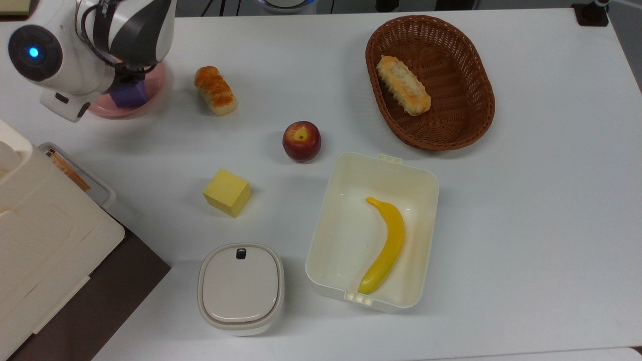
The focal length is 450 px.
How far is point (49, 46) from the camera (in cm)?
57.2
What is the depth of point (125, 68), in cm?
82.6
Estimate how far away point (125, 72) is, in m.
0.824
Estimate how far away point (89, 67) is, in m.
0.643
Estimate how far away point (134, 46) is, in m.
0.619
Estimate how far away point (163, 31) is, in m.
0.633
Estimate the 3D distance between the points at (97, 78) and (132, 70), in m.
0.145
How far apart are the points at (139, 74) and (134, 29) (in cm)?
23.9
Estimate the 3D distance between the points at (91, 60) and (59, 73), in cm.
6.9
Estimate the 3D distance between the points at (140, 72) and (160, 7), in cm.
24.0
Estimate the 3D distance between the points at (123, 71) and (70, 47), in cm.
22.1
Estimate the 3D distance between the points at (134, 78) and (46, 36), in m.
0.311
